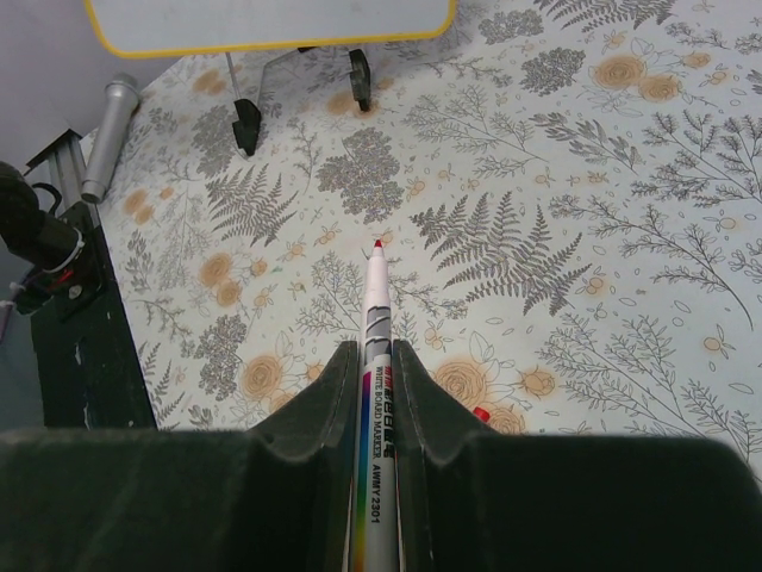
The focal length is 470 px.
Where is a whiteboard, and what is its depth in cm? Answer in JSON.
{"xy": [136, 29], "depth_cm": 44.1}
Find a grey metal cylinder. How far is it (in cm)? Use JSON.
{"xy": [123, 98], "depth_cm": 70.3}
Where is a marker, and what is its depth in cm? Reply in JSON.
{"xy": [374, 553], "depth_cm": 9.0}
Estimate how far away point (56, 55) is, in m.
0.703
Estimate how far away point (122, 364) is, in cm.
48.0
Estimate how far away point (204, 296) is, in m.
0.476
